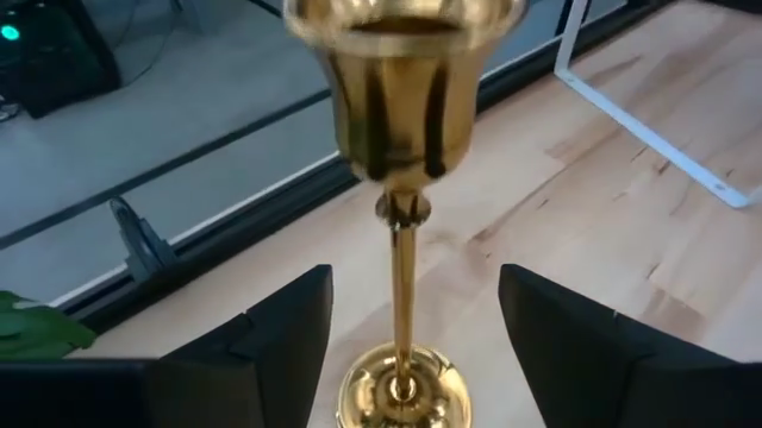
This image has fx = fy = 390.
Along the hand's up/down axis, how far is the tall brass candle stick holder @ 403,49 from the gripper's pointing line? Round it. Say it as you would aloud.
Up: six centimetres.
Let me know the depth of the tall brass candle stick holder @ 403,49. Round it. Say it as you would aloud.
Five centimetres.
